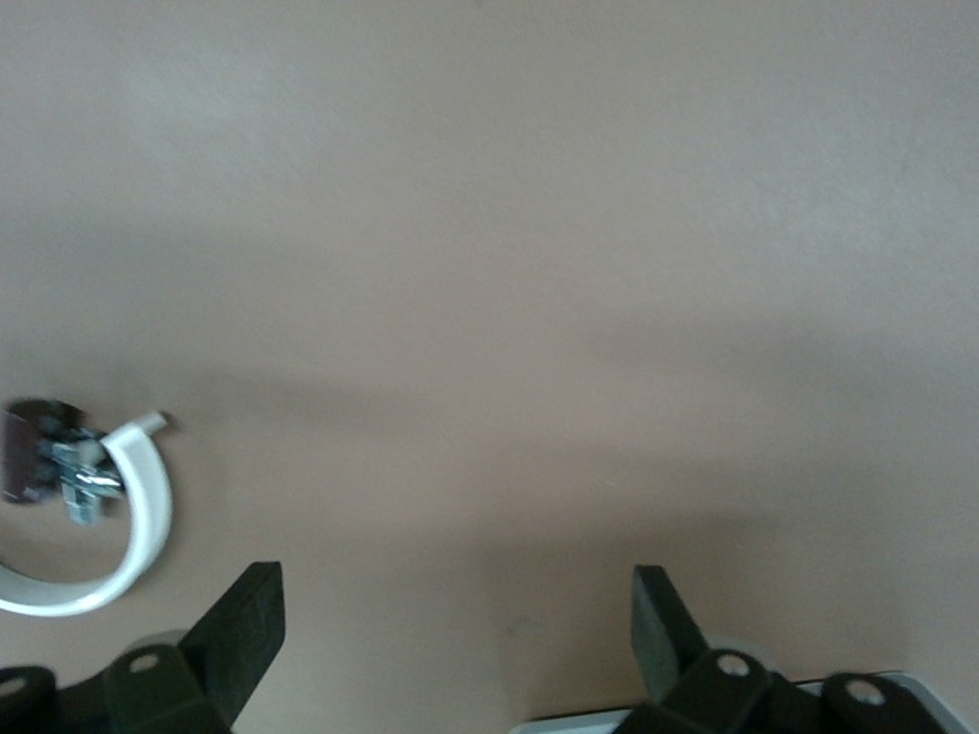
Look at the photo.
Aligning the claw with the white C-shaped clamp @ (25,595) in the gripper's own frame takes 0.302 metres left and 0.105 metres down.
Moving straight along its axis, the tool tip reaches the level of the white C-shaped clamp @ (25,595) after 0.219 metres.
